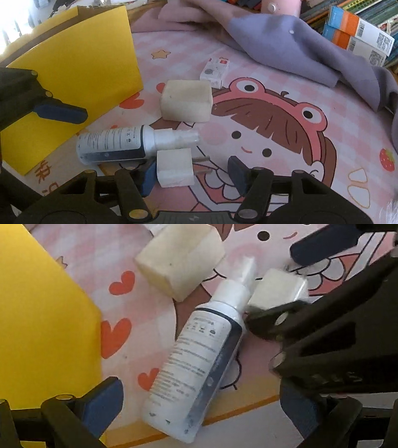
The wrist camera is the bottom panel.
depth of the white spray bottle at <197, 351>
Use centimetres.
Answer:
Looking through the camera, the white spray bottle at <197, 351> is about 15.8 cm away.
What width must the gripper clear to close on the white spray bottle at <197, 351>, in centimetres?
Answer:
For the white spray bottle at <197, 351>, the width is 3.2 cm.
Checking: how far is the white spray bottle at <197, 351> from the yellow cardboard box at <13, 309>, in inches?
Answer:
The distance separating the white spray bottle at <197, 351> and the yellow cardboard box at <13, 309> is roughly 3.8 in.
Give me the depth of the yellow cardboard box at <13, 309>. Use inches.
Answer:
The yellow cardboard box at <13, 309> is at a depth of 5.4 in.
